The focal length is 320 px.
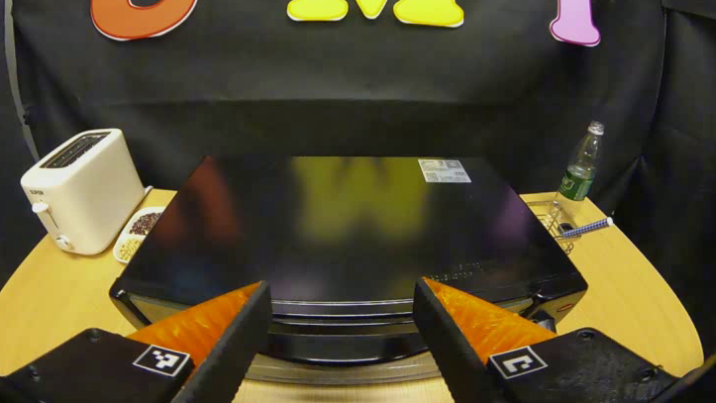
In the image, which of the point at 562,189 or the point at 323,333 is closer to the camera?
the point at 323,333

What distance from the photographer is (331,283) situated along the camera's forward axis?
18.0 centimetres

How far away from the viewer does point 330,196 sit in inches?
10.00

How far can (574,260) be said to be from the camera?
1.343ft

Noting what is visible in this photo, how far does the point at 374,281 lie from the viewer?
0.182 metres

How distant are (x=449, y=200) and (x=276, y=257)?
14.4 centimetres

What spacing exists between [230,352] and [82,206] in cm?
39.7

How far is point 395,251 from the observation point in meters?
0.205

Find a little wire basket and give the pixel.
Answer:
[563, 224]

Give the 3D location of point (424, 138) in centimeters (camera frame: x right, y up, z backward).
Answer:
(13.5, 14.3, -61.8)

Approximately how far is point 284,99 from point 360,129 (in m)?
0.160

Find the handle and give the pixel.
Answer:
[340, 352]

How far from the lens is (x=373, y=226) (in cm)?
22.5

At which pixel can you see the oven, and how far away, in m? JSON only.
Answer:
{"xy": [356, 235], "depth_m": 0.217}

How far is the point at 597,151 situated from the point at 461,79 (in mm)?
310

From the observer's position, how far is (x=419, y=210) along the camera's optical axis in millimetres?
242

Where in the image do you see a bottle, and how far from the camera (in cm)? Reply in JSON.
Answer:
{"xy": [579, 162], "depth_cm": 44.6}

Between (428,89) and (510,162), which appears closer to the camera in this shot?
(428,89)

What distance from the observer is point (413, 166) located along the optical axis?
0.985 feet

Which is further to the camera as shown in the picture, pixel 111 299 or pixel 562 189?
pixel 562 189

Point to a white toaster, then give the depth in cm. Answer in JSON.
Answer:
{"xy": [81, 189], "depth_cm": 30.9}

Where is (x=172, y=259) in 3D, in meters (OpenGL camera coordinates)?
(-0.120, -0.049, -0.181)
